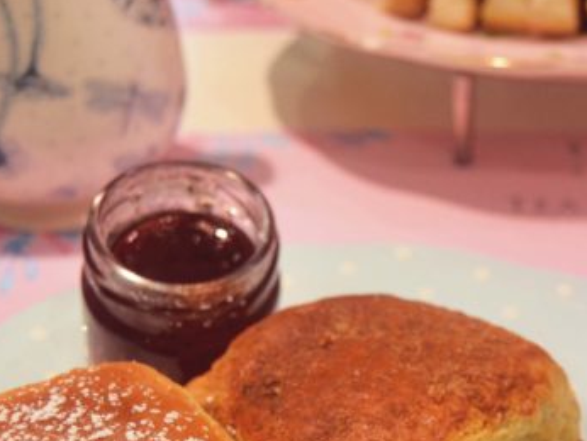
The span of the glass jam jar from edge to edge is 4.3 centimeters.
